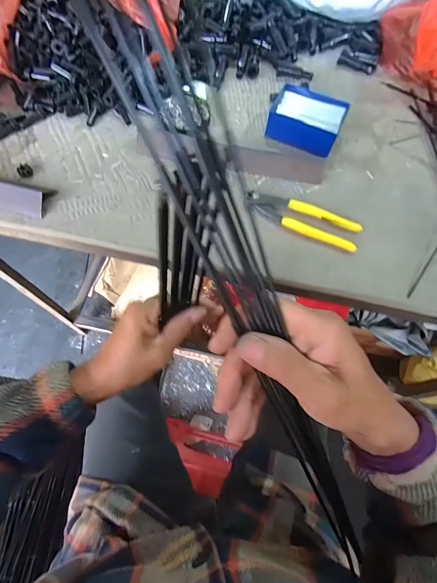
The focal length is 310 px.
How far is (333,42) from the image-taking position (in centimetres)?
61.9

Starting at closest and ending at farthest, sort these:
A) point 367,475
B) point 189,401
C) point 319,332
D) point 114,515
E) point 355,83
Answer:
point 319,332
point 367,475
point 114,515
point 355,83
point 189,401

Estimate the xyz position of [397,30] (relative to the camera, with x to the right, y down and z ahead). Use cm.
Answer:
(33.1, -48.2, 57.6)

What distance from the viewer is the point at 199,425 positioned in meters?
1.075

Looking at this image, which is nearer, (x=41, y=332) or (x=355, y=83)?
(x=355, y=83)

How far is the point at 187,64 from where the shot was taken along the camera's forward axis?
0.533 m

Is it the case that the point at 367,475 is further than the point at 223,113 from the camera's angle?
No

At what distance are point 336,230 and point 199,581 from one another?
412 mm

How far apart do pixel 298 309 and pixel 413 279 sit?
32.1cm

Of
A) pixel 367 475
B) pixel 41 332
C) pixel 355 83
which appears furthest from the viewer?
pixel 41 332

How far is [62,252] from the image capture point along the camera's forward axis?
1301mm

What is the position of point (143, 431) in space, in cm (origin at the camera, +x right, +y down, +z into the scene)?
(-12.5, 23.1, 51.5)

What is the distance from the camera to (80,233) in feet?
1.363

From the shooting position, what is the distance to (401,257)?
0.433 metres

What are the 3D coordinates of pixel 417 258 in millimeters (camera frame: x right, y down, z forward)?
(277, -46, 432)

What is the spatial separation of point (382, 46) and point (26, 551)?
135.7cm

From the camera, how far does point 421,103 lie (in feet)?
1.858

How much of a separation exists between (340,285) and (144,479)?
1.370ft

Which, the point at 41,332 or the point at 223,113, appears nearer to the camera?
the point at 223,113

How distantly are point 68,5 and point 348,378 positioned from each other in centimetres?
68.1

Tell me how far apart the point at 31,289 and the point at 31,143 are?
0.469 meters

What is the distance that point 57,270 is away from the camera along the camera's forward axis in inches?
51.28

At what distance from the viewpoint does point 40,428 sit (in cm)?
24.3
